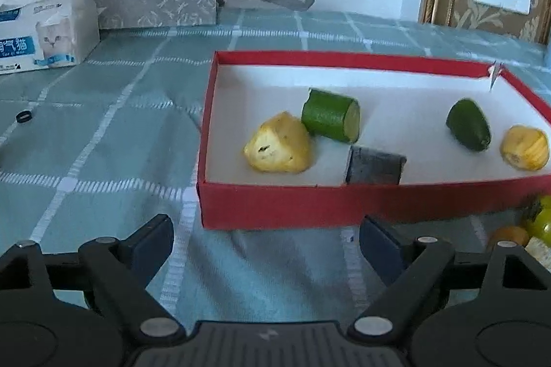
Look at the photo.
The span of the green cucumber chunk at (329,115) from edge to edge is 3 centimetres.
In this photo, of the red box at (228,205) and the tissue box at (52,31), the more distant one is the tissue box.
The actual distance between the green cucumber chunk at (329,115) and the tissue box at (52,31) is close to 32 centimetres.
